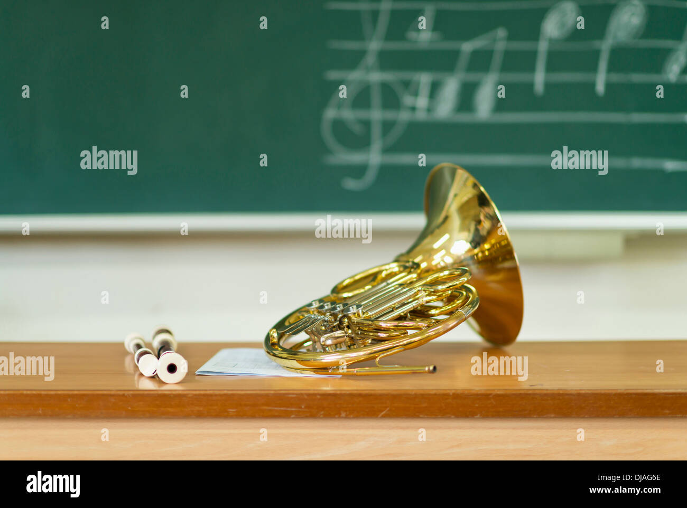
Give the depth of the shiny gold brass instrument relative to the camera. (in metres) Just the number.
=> 1.32
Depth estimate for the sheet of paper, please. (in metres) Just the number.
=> 1.37
